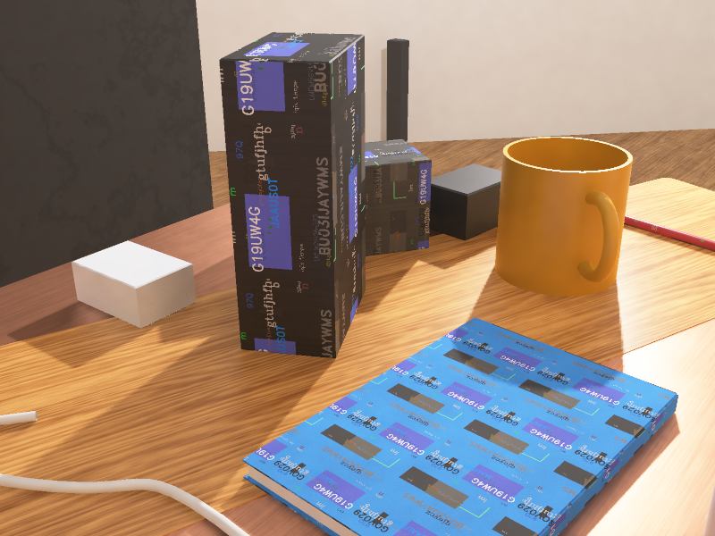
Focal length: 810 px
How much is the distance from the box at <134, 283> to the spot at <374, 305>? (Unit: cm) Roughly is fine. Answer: Roughly 16 cm
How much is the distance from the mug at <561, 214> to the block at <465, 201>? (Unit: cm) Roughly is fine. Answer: Roughly 12 cm
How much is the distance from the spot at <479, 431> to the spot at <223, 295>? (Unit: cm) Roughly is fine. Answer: Roughly 24 cm
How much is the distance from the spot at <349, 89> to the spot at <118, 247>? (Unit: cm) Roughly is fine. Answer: Roughly 22 cm
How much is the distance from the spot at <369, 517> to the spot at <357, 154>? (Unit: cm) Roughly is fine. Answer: Roughly 24 cm
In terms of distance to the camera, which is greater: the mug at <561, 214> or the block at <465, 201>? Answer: The block
